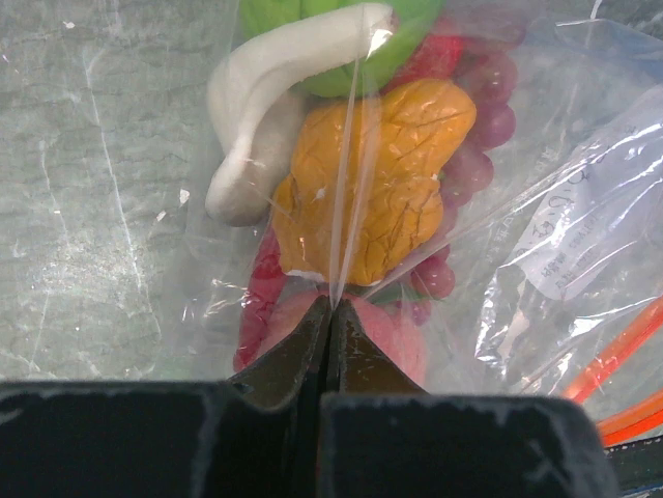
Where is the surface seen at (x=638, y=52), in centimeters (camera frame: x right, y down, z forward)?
(16.1, -10.3, 22.4)

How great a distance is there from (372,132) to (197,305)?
4.75 inches

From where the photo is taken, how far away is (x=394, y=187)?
0.152 meters

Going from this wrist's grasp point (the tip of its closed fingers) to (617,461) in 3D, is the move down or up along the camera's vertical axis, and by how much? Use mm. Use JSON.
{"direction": "down", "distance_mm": 164}

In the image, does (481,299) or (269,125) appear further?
(481,299)

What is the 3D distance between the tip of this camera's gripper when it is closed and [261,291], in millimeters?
44

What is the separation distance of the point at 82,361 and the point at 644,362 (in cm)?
37.5

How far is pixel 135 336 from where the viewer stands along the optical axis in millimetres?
212

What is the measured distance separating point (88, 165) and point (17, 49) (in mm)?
44

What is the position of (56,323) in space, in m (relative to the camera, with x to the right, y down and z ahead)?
(-0.120, 0.032, 0.200)

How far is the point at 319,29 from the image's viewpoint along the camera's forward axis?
145mm

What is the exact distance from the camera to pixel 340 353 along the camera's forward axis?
94 mm

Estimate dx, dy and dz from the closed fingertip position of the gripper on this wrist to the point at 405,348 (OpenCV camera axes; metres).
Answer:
(0.027, 0.020, 0.023)

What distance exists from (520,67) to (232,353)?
198mm

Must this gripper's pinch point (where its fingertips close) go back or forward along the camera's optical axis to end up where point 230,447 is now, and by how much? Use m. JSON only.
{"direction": "back", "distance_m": 0.113}

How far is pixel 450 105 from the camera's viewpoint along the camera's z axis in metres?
0.149

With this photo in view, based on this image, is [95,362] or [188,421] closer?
[188,421]

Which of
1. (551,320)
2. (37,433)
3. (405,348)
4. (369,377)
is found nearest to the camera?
(37,433)

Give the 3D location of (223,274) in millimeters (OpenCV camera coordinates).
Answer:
(-50, 12, 212)

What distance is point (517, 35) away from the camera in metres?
0.203

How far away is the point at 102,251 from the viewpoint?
0.194m

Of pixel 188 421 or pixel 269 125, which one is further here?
pixel 269 125

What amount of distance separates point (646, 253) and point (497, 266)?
11.5 cm

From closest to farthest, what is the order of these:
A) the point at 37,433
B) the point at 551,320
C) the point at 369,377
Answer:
the point at 37,433 → the point at 369,377 → the point at 551,320

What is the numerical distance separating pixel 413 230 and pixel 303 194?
4.2 cm

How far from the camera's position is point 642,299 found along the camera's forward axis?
0.969ft

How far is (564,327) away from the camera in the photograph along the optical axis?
286mm
